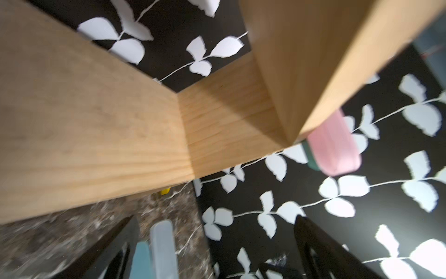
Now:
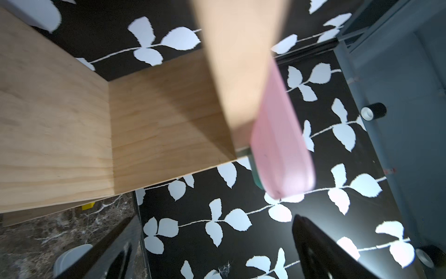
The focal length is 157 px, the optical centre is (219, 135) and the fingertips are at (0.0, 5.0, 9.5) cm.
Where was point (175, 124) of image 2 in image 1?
[232, 122]
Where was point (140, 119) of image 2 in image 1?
[205, 120]
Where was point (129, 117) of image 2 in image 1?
[196, 119]
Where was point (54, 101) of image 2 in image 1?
[153, 117]
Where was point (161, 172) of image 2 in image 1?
[227, 160]
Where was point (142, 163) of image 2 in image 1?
[210, 154]
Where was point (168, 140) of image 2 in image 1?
[229, 135]
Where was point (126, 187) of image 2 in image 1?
[203, 173]
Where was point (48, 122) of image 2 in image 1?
[153, 131]
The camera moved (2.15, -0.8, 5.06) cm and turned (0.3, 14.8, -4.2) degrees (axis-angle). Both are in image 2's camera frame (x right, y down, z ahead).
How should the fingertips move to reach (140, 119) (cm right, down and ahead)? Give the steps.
In image 1: (205, 120)
Lens distortion: small
Corrected for the turn = (205, 120) rotated by (-0.3, -14.8, 4.2) degrees = (163, 117)
Shift in x = 163 - 140 = 23 px
Pixels from centre = 163 - 219 = -56 px
Depth = (focal length * move right - pixels from centre * move ahead) / shift = (157 * 2.15 - (-56) * 5.06) / 23 = (337.55 - (-283.36)) / 23 = 620.91 / 23 = 27.0 cm
Right of the camera ~ -13.5 cm
Down from the camera ~ -2.6 cm
From the fingertips = (right, down, depth) - fingertips = (-13.5, -2.6, 27.0) - (0.0, 5.0, 9.5) = (-13.5, -7.6, 17.5) cm
Between the fingers? no
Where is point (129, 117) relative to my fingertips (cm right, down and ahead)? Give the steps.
In image 1: (196, 119)
Lens distortion: small
Corrected for the turn = (196, 119) rotated by (-0.3, -14.8, 4.2) degrees = (153, 115)
Shift in x = 153 - 129 = 24 px
Pixels from centre = 153 - 219 = -66 px
Depth = (focal length * move right - pixels from centre * move ahead) / shift = (157 * 2.15 - (-66) * 5.06) / 24 = (337.55 - (-333.96)) / 24 = 671.51 / 24 = 28.0 cm
Right of the camera ~ -15.9 cm
Down from the camera ~ -3.1 cm
From the fingertips = (right, down, depth) - fingertips = (-15.9, -3.1, 28.0) - (0.0, 5.0, 9.5) = (-15.9, -8.1, 18.5) cm
Between the fingers? no
